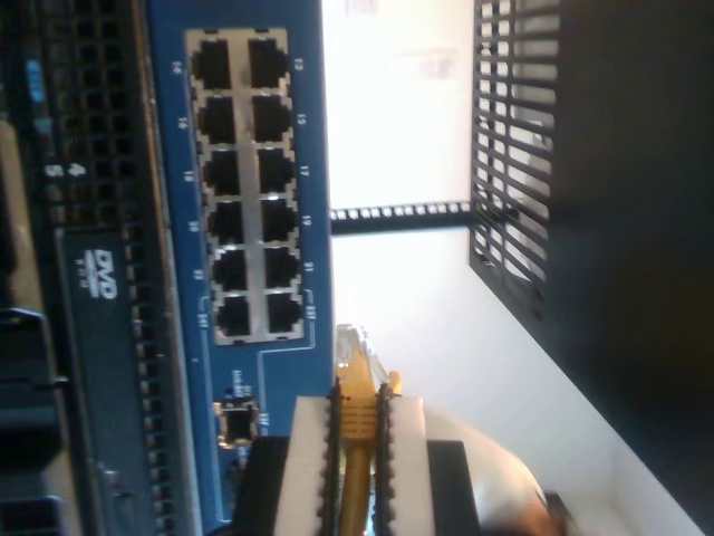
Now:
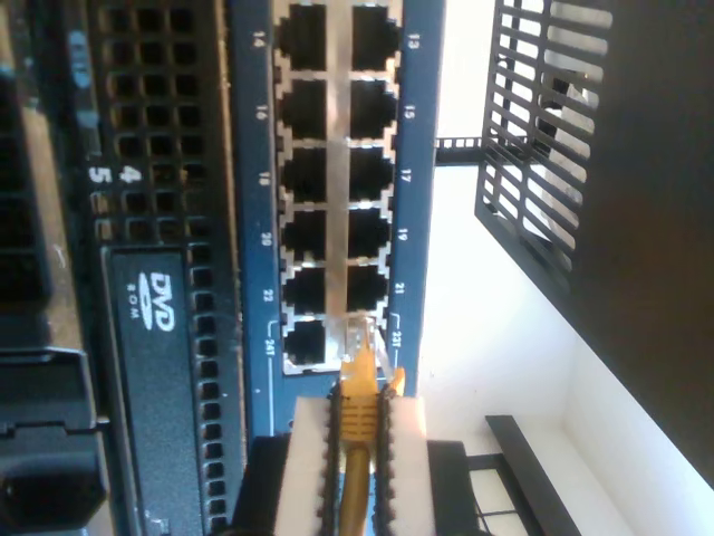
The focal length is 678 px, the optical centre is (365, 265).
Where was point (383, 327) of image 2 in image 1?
[299, 302]
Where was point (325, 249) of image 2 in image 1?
[243, 234]
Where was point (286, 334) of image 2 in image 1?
[216, 309]
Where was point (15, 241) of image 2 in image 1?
out of view
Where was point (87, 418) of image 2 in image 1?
[47, 374]
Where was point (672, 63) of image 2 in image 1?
[602, 102]
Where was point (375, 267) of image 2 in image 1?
[286, 249]
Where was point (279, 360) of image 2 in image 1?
[212, 331]
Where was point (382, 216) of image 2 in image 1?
[288, 205]
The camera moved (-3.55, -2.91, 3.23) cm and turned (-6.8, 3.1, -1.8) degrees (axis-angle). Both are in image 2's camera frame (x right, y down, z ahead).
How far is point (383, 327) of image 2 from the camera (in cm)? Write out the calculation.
In image 1: (299, 302)
Lens distortion: small
With the camera's turn undone = (299, 302) rotated by (6.8, -3.1, 1.8) degrees = (262, 219)
Shift in x = 262 - 383 = -121 px
Pixels from centre = 262 - 365 = -103 px
Depth = (focal length × move right - pixels from centre × move ahead) / shift = (678 × (-3.55) - (-103) × 3.23) / (-121) = (-2406.9 - (-332.69)) / (-121) = -2074.21 / (-121) = 17.1 cm
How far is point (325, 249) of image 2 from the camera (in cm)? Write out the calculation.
In image 1: (243, 234)
Lens distortion: small
With the camera's turn undone = (243, 234) rotated by (6.8, -3.1, 1.8) degrees = (205, 147)
Shift in x = 205 - 325 = -120 px
Pixels from centre = 205 - 365 = -160 px
Depth = (focal length × move right - pixels from centre × move ahead) / shift = (678 × (-3.55) - (-160) × 3.23) / (-120) = (-2406.9 - (-516.8)) / (-120) = -1890.1 / (-120) = 15.8 cm
